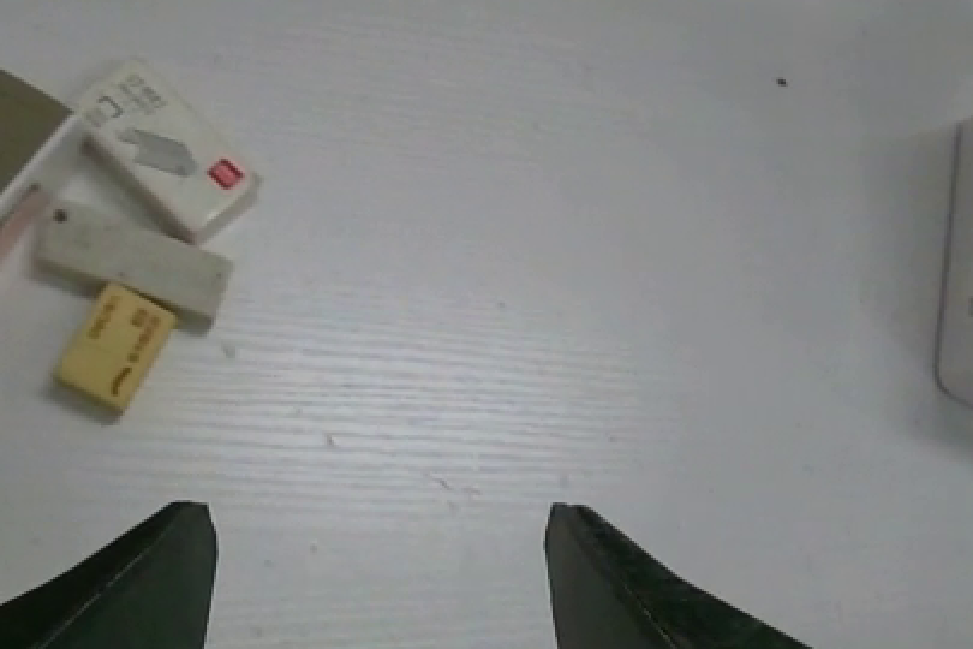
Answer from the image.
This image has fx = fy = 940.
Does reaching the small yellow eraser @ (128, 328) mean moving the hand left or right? I'd say left.
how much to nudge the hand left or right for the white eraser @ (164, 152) From here, 6.9 cm left.
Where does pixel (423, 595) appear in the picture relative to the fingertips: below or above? In the picture, pixel (423, 595) is below the fingertips.
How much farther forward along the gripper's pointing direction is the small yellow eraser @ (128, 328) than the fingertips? Roughly 10.8 cm.
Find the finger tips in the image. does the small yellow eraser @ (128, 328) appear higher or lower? In the image, the small yellow eraser @ (128, 328) appears higher than the finger tips.
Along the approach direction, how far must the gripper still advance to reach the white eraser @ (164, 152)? Around 15.9 cm forward.
